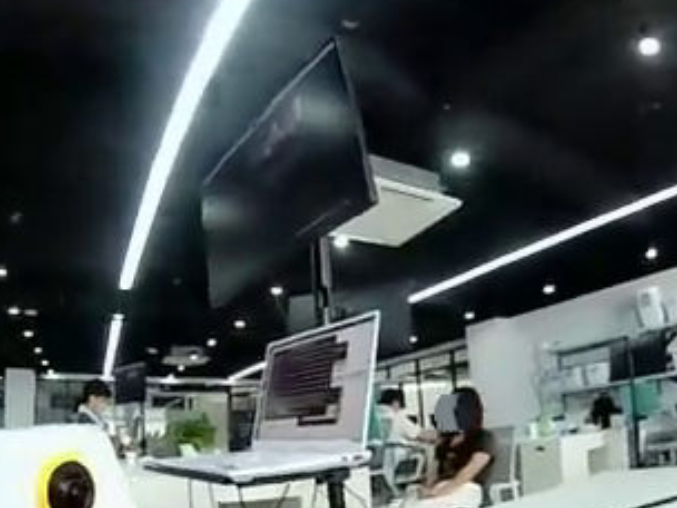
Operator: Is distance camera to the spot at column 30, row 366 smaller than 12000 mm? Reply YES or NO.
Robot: YES
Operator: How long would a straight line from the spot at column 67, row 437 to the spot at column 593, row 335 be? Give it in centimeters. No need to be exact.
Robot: 586 cm
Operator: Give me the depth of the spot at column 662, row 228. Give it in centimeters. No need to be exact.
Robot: 435 cm
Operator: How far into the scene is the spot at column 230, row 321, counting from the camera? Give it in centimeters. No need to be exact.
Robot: 586 cm
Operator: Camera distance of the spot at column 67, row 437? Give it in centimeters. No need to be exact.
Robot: 13 cm
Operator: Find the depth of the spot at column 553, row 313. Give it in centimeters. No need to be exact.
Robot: 542 cm
